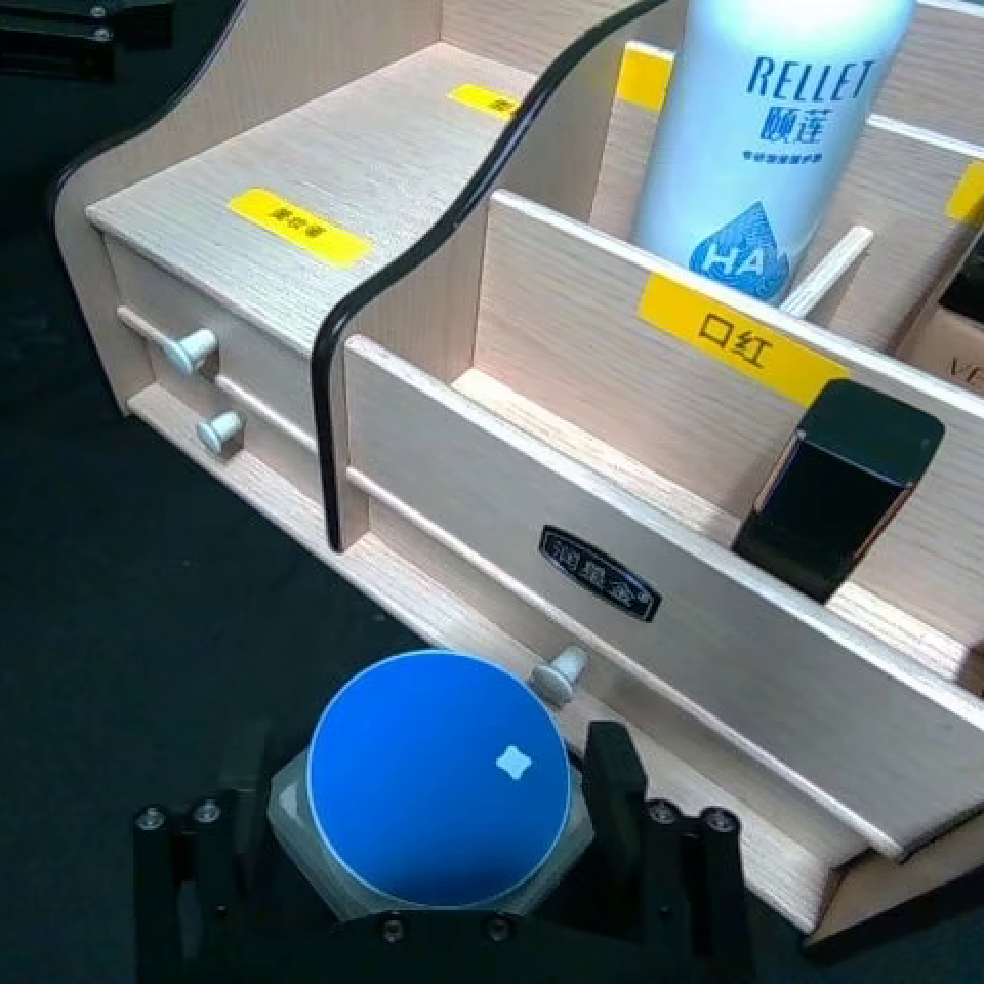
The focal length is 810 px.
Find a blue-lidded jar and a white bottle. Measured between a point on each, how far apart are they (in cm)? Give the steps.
Blue-lidded jar: at (437, 771), depth ~ 16.4 cm
White bottle: at (765, 134), depth ~ 16.9 cm
Offset across the image ~ 15.0 cm
Depth offset = 16.9 - 16.4 = 0.5 cm
Distance = sqrt(offset across the image**2 + depth offset**2) = sqrt(15.0**2 + 0.5**2) = 15.0 cm
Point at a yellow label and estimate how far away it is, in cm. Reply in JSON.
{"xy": [745, 341], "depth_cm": 18.5}
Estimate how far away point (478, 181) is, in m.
0.209
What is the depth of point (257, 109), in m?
0.277
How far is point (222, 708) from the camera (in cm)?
23.1
